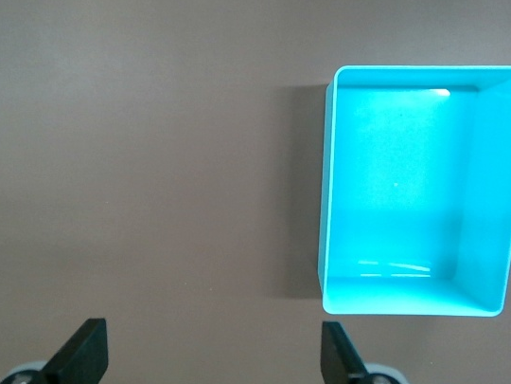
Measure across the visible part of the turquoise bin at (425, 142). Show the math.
Real span: about 32.2 cm
Opposite edges: (421, 314), (433, 66)
Span in the image = sqrt((433 - 421)^2 + (314 - 66)^2) = 248 px
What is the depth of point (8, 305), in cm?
61.8
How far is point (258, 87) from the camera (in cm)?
53.8
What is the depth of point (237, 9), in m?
0.519
